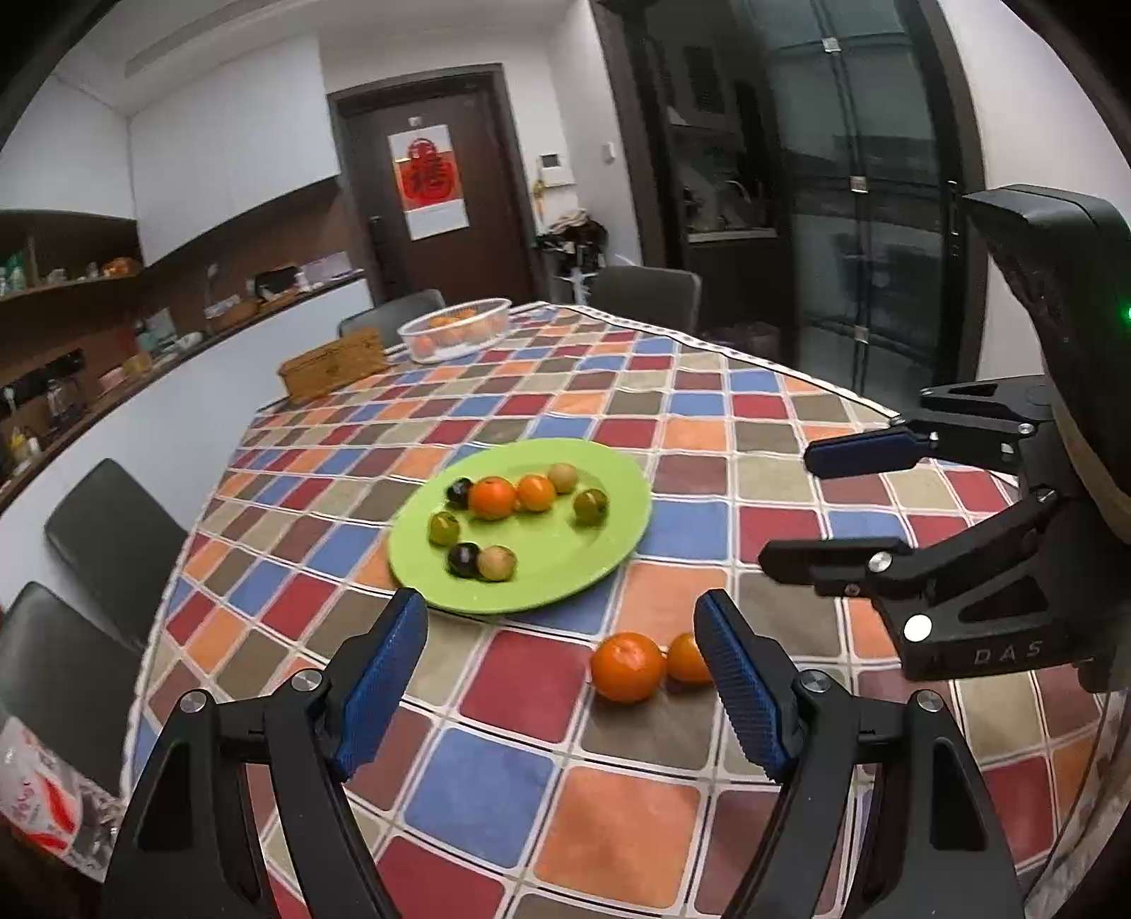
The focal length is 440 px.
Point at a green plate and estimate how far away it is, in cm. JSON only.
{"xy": [563, 556], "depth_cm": 31.8}
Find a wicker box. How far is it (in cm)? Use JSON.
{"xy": [351, 358], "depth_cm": 87.5}
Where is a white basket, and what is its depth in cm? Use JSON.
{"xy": [430, 339], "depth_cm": 84.4}
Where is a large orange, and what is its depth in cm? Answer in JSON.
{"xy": [626, 665], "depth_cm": 20.5}
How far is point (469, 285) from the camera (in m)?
2.298
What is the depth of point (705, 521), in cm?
32.8
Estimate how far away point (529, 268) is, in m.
2.294
